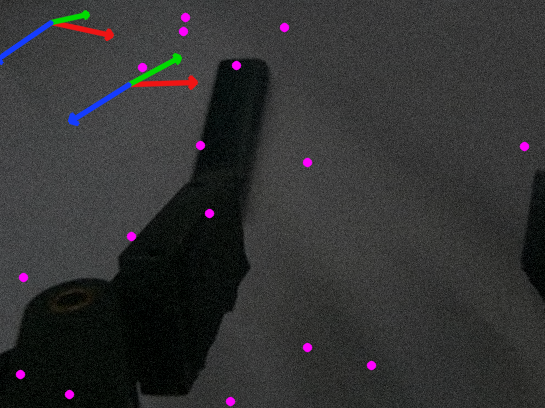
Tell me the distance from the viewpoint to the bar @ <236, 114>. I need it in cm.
16

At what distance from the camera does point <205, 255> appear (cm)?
8

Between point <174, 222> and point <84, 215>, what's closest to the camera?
point <174, 222>

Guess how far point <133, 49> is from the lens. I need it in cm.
19

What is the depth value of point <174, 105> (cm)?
17

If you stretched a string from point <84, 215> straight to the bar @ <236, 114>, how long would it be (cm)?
5

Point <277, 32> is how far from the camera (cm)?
19

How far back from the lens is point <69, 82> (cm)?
19

